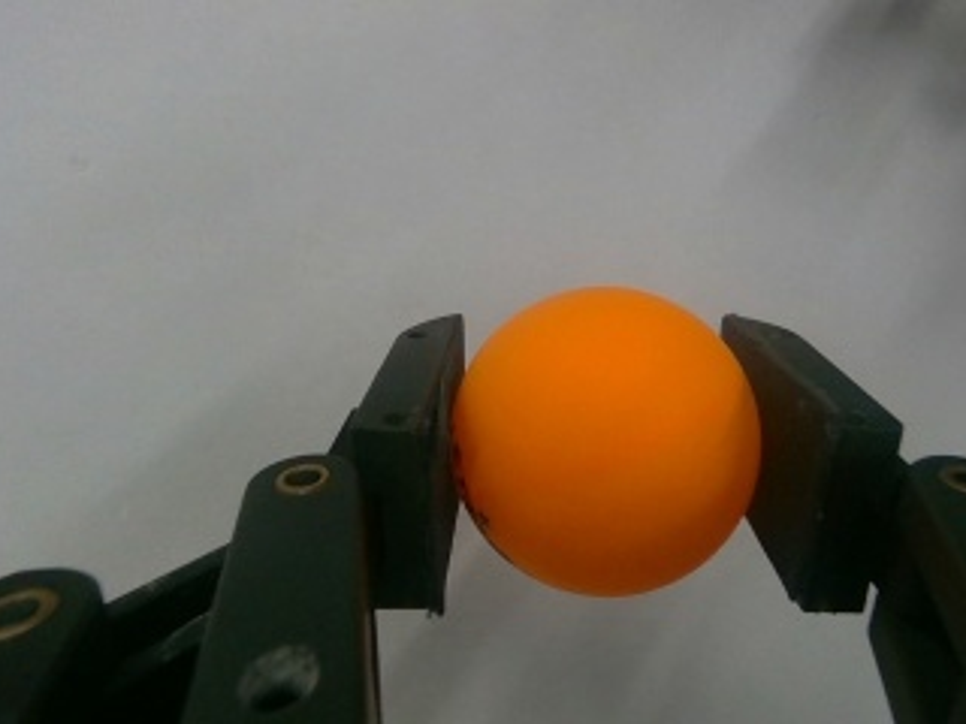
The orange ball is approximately 4 cm in width.
